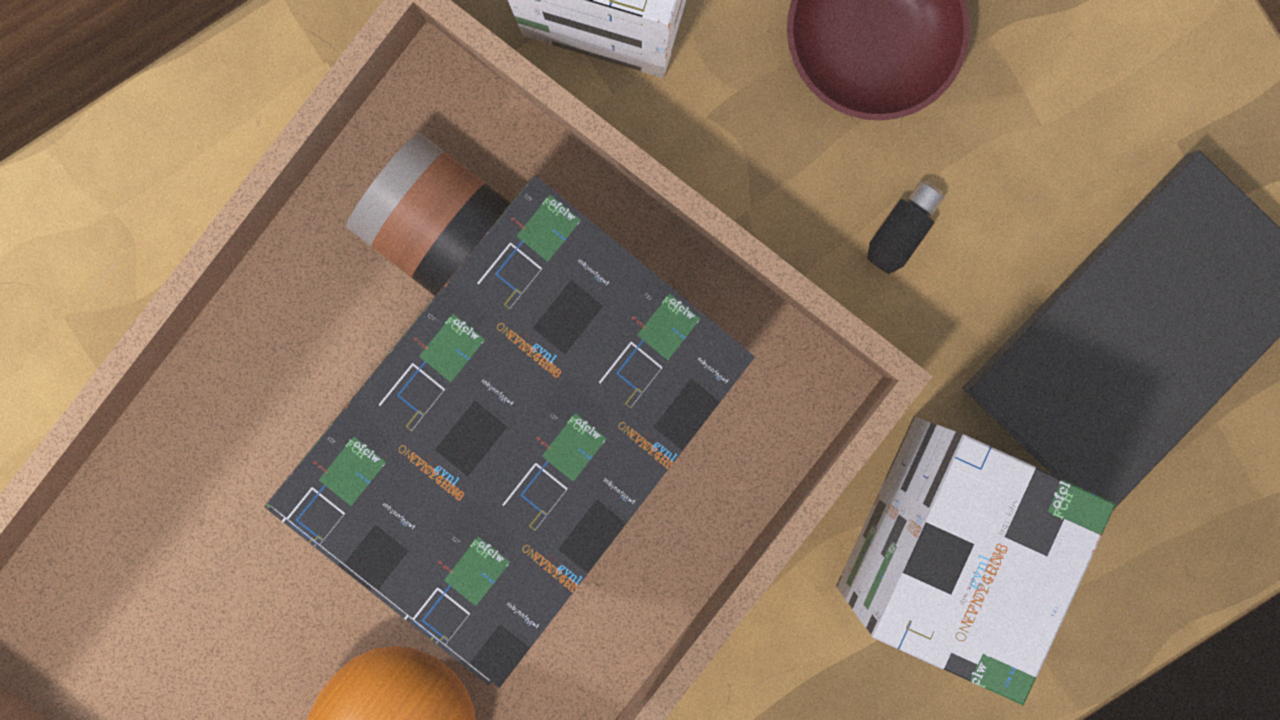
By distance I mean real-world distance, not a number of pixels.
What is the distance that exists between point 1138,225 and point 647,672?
0.317 metres

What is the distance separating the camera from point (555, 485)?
3.458ft

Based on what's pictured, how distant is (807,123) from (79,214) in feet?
1.162

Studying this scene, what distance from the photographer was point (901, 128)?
3.807 ft

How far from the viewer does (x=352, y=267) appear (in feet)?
3.801

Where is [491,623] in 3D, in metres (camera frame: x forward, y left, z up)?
(1.042, 0.064, -0.114)

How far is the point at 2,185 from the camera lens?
116.1 centimetres

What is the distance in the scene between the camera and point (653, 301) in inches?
42.21

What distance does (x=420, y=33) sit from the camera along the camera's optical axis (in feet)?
3.794

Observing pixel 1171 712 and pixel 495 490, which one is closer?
pixel 495 490

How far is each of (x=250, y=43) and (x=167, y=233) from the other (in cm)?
10.0

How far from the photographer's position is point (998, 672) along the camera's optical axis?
979 millimetres

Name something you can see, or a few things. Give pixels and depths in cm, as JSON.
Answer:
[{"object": "book", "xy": [511, 433], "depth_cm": 105.2}]

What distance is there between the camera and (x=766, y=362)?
1.160 m

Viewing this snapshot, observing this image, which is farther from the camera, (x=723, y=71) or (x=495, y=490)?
(x=723, y=71)

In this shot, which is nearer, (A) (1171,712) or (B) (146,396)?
(B) (146,396)

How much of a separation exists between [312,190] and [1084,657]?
0.436 m

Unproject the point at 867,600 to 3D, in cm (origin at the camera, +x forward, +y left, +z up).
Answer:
(104.0, -9.8, -10.4)
